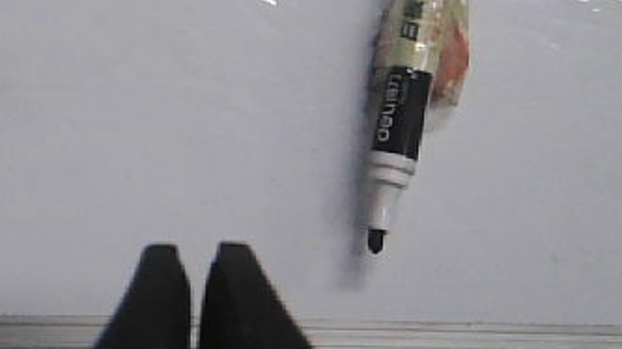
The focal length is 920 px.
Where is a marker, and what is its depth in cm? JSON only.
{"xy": [417, 15], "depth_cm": 29.1}
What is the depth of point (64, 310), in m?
0.281
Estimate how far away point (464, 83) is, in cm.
30.6
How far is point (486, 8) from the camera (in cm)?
32.0
